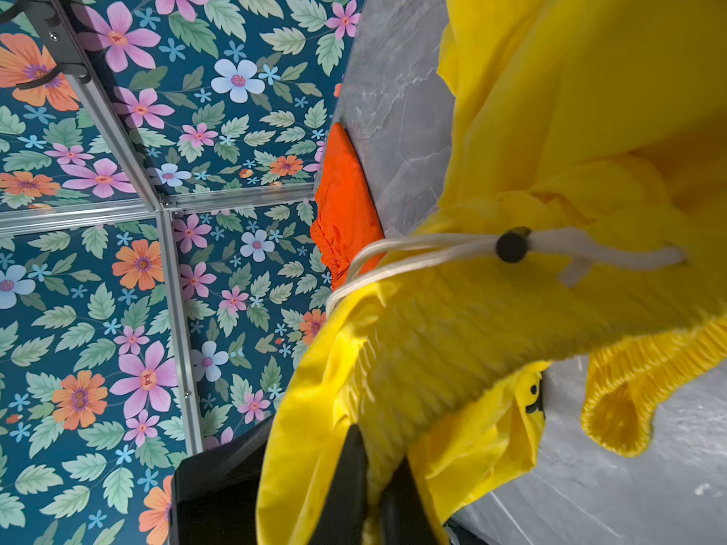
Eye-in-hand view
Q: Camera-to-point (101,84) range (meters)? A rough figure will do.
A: 0.46 m
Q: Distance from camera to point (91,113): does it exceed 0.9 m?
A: nope
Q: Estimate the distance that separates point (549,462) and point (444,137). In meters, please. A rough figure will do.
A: 0.33 m
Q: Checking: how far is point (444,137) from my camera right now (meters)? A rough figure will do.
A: 0.34 m
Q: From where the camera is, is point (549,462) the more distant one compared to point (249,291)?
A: nope
